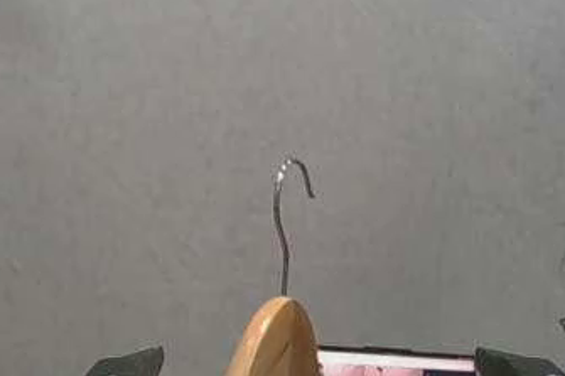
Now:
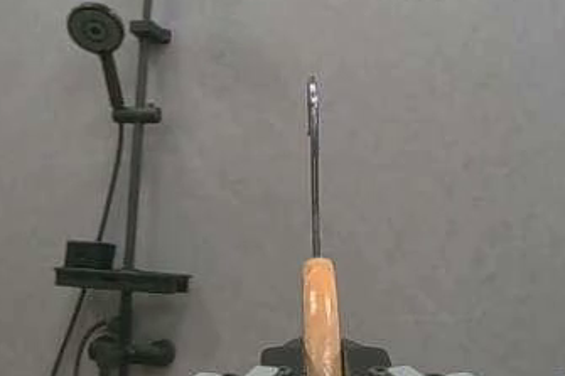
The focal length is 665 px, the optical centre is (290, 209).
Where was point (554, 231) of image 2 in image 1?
[305, 206]
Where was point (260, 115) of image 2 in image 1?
[15, 66]
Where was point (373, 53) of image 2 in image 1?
[141, 13]
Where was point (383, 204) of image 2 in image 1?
[142, 170]
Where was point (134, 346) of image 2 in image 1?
out of view
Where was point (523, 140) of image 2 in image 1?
[283, 116]
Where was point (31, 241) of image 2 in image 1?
out of view
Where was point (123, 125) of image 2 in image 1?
out of view
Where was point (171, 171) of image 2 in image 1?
out of view
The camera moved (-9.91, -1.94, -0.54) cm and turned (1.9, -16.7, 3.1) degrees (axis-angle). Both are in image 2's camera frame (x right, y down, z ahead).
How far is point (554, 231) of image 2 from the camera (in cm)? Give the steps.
In image 1: (305, 206)
Lens distortion: small
Corrected for the turn = (305, 206) rotated by (-1.9, 16.7, -3.1) degrees = (506, 222)
Parallax in x = 506 - 554 = -48 px
Pixels from centre = 506 - 290 = 216 px
Depth = (focal length · move right - pixels from centre · move ahead) / parallax = (665 · (-9.91) - 216 · (-0.54)) / (-48) = (-6590.15 - (-116.64)) / (-48) = -6473.51 / (-48) = 134.9 cm
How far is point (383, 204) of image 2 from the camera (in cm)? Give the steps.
In image 1: (142, 170)
Lens distortion: small
Corrected for the turn = (142, 170) rotated by (-1.9, 16.7, -3.1) degrees = (337, 196)
Parallax in x = 337 - 383 = -46 px
Pixels from centre = 337 - 290 = 47 px
Depth = (focal length · move right - pixels from centre · move ahead) / parallax = (665 · (-9.91) - 47 · (-0.54)) / (-46) = (-6590.15 - (-25.38)) / (-46) = -6564.77 / (-46) = 142.7 cm
